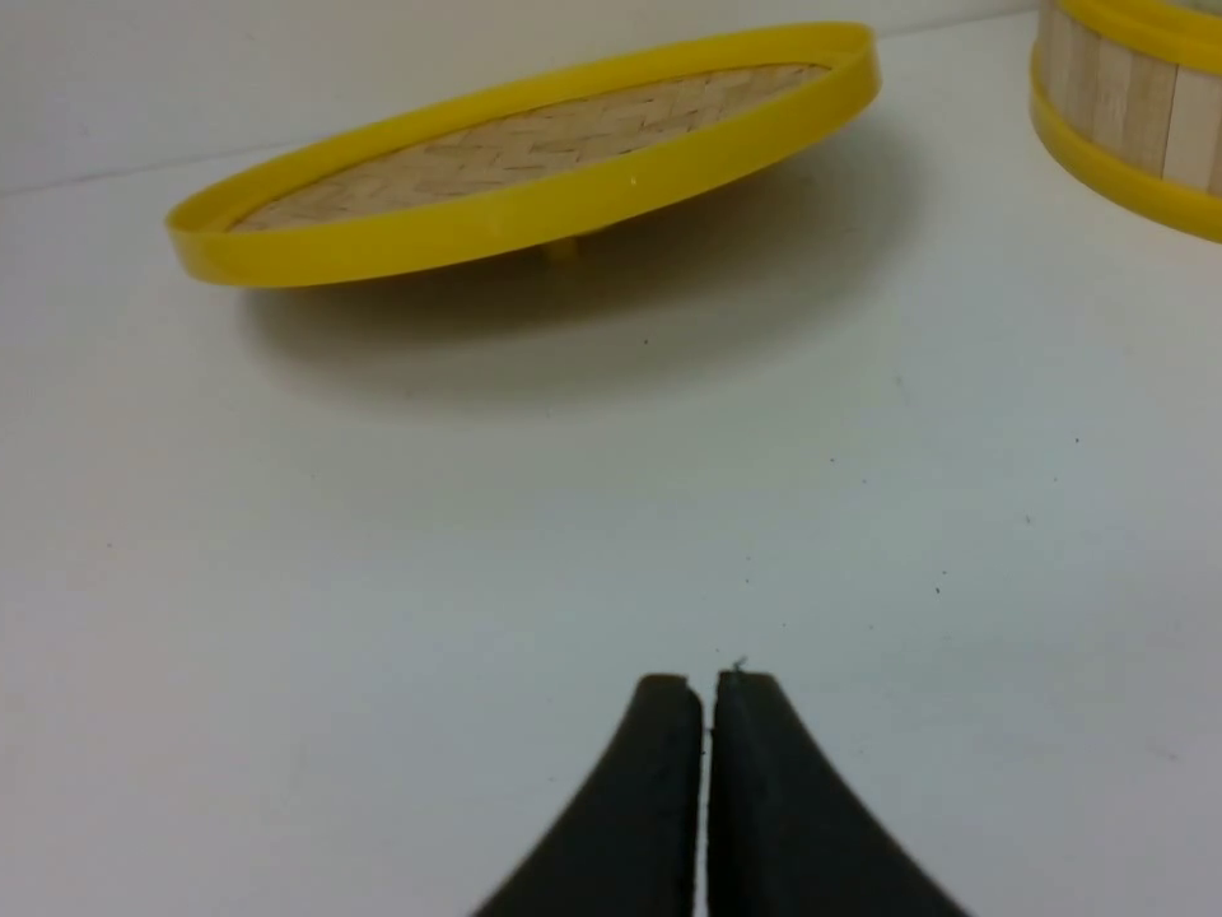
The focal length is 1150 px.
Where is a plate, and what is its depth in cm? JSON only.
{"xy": [430, 208], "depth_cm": 30.5}
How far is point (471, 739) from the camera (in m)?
0.281
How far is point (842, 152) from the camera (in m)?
0.475
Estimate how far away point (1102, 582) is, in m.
0.291
